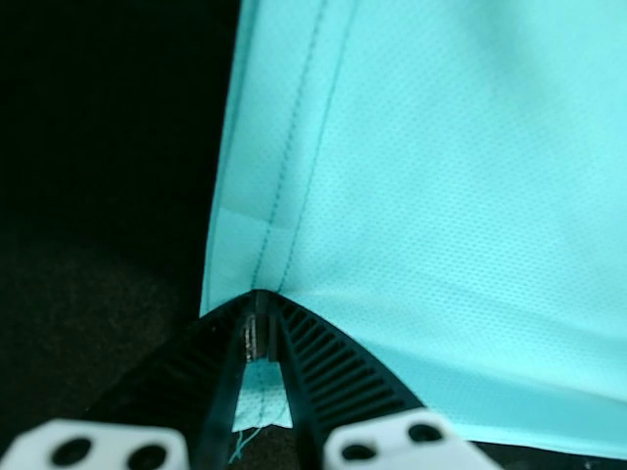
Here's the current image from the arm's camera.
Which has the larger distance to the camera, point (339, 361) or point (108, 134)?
point (108, 134)
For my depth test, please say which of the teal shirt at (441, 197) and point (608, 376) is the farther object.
point (608, 376)
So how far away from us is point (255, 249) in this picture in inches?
5.3
